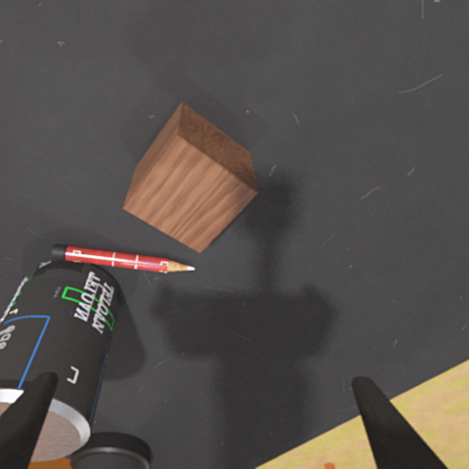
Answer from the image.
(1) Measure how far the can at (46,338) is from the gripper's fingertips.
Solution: ~0.138m
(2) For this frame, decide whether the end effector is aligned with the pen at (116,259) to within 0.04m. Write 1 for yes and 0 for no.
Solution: 0
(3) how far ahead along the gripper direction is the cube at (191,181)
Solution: ~0.096m
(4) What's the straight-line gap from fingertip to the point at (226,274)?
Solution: ~0.172m
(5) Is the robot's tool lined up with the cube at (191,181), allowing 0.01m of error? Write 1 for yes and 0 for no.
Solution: 0
